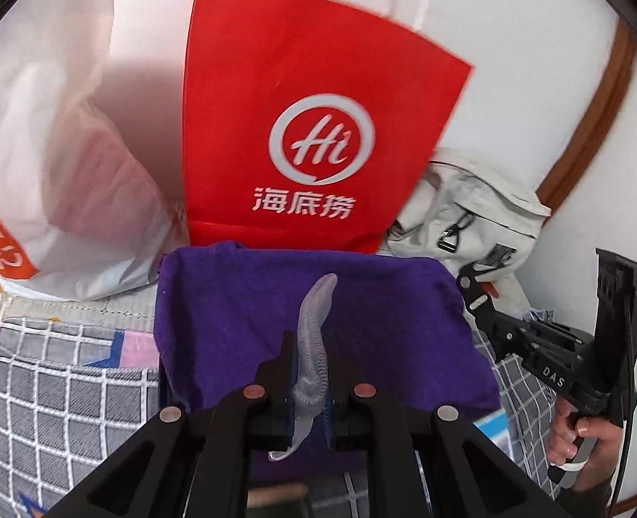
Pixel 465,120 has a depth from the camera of thirty-three centimetres.
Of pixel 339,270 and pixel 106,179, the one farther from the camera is pixel 339,270.
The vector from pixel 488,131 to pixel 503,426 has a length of forty-three centimetres.
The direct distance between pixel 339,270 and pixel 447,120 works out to twenty centimetres.
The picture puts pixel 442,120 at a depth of twenty centimetres.
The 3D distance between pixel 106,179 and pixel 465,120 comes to forty-five centimetres.
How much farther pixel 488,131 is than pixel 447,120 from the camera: fifteen centimetres.
